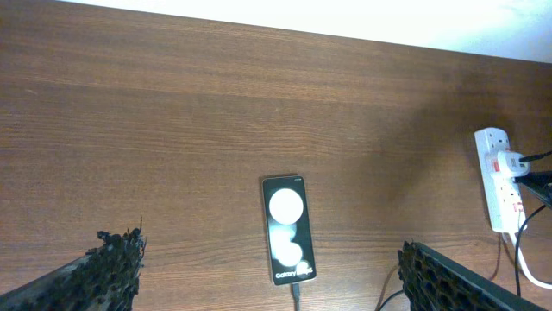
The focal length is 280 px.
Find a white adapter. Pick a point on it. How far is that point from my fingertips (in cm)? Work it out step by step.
Where the fingertips would meet: at (273, 255), depth ≈ 9.5 cm
White adapter: at (503, 168), depth ≈ 51.8 cm
Ahead = object depth - fingertip depth = 51.8 - 9.5 = 42.3 cm
Right of the fingertips ≈ 42.5 cm
Down from the fingertips ≈ -1.1 cm
Straight-line distance = √(ahead² + right² + down²) = √(42.3² + 42.5² + (-1.1)²) = 60.0 cm
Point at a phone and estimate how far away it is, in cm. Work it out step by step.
Location: (286, 211)
Opposite edges: (280, 177), (294, 281)
Size in pixels = √((294 - 280)² + (281 - 177)²) = 105 px
Actual size ≈ 16.5 cm
Depth = focal length · actual size / size in pixels = 280 · 16.5 / 105 = 44.0 cm
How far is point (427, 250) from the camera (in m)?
0.088
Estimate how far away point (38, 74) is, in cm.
42.5
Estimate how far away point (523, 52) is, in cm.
65.5
